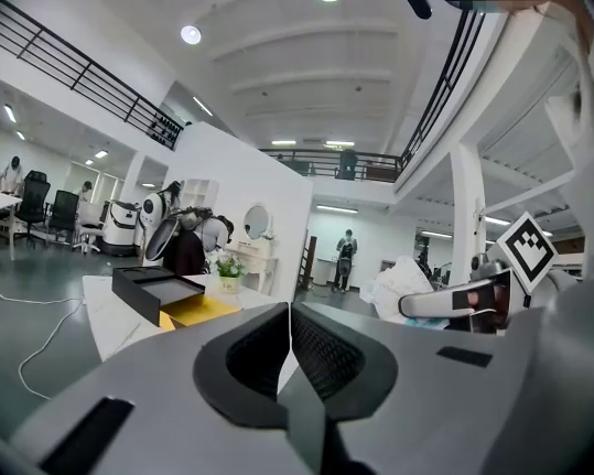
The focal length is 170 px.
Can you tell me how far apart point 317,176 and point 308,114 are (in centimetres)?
322.2

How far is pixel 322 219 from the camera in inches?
194.25

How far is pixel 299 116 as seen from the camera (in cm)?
534.2

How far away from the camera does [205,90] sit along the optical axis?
3598mm

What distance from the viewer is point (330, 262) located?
4.648 m

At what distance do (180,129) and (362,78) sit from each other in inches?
212.88

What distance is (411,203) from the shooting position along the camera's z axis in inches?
144.45

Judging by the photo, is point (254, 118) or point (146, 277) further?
point (254, 118)

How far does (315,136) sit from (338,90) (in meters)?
2.334

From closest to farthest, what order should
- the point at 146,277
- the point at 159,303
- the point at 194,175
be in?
the point at 159,303 → the point at 146,277 → the point at 194,175

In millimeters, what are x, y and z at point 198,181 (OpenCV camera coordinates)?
(-1884, -1057, 2778)

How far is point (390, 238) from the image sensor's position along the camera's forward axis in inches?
178.69

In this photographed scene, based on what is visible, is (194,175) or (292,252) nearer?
(292,252)

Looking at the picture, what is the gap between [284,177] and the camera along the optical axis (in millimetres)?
2615

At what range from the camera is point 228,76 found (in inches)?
149.18

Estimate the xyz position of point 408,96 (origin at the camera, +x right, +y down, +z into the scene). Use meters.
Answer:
(2.682, -3.241, 2.701)

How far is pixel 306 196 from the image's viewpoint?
251.9cm

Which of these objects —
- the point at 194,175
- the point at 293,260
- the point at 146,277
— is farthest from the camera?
the point at 194,175

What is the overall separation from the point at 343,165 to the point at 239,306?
4189 millimetres

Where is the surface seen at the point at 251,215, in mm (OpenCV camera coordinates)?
(-753, -362, 2683)

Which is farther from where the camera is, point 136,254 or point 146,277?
point 136,254

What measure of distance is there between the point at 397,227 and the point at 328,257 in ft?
7.278

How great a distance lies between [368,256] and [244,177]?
3902mm
